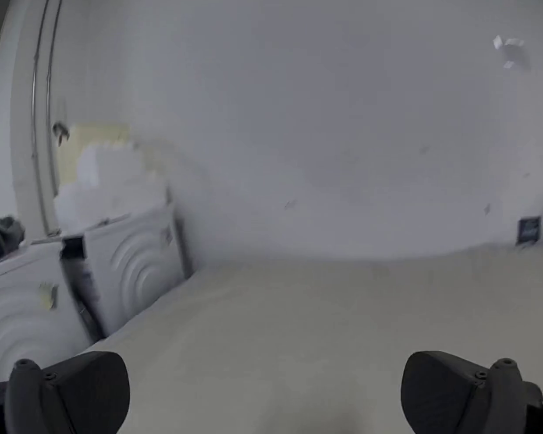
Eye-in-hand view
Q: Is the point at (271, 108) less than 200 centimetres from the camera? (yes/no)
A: yes
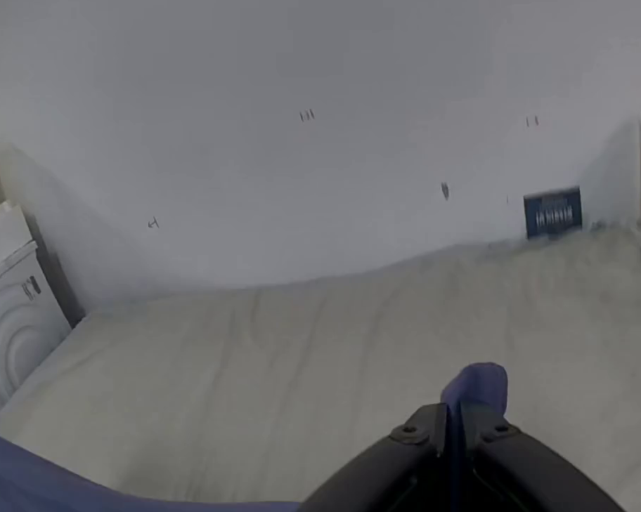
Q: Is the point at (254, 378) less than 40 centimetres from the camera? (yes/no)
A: no
